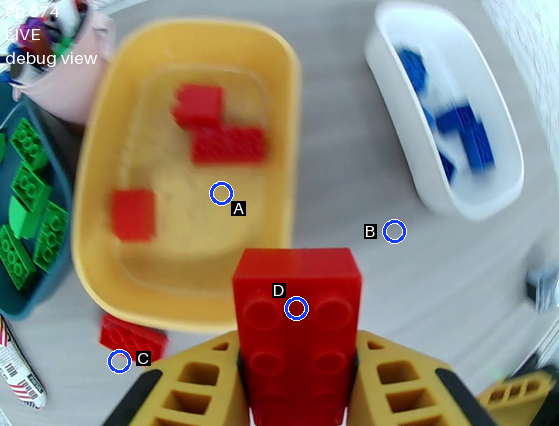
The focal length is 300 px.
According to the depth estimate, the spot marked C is twenty-two centimetres from the camera.
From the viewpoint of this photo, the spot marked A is twenty-six centimetres away.
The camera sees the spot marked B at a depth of twenty-nine centimetres.
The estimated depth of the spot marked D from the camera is six centimetres.
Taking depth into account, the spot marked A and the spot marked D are twenty-one centimetres apart.
